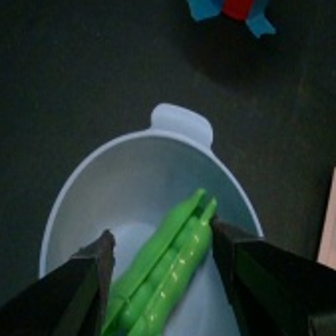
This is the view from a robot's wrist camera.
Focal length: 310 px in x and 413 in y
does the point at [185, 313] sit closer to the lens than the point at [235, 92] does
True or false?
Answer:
true
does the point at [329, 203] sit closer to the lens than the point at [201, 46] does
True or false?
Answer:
true
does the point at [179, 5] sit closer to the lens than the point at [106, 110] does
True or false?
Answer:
false
